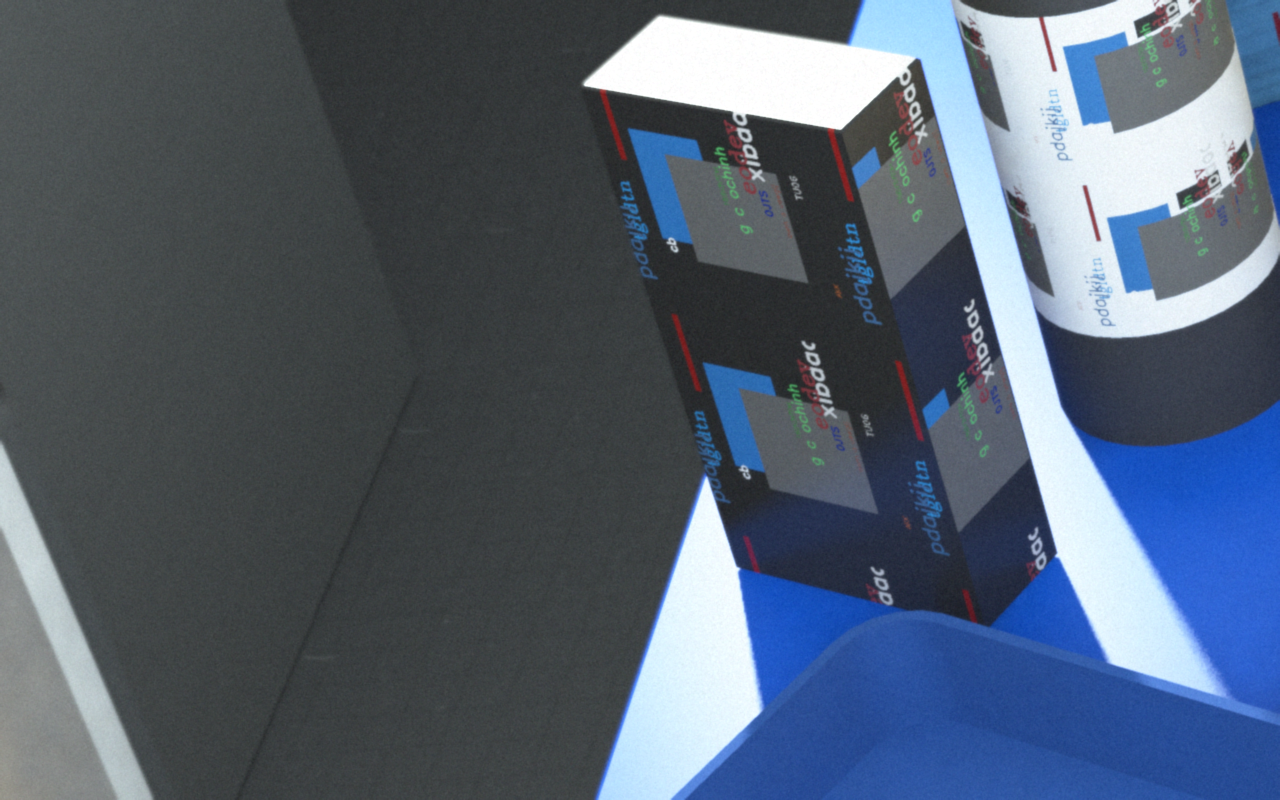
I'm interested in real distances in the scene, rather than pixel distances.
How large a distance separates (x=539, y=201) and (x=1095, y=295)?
184.4cm

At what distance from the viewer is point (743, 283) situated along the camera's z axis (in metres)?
1.307

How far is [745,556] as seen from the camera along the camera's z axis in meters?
1.385

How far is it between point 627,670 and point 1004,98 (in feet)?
4.642

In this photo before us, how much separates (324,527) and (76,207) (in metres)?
0.360

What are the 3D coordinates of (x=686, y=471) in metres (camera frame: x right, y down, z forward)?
(0.029, 0.044, 2.874)

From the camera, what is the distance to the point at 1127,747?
49.33 inches

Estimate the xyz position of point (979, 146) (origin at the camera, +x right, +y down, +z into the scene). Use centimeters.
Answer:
(11.2, -8.4, 155.1)

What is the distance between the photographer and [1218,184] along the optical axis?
4.408 feet

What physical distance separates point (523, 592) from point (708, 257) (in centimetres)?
151.5

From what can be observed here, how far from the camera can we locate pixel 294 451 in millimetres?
2842

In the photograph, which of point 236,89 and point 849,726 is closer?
point 849,726

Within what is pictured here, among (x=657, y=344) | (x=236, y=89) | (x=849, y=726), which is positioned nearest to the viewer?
(x=849, y=726)

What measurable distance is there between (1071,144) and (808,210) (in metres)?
0.099

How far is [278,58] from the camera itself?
9.433 ft

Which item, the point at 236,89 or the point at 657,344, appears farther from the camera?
the point at 657,344

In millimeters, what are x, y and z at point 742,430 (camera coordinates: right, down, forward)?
(29, 9, 1349)

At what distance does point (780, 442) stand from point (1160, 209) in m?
0.127

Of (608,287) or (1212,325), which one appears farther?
(608,287)

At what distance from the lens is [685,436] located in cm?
290.5

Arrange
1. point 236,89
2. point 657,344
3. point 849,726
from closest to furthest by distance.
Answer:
1. point 849,726
2. point 236,89
3. point 657,344

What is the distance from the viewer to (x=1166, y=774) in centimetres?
124.8

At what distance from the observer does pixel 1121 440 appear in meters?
1.390
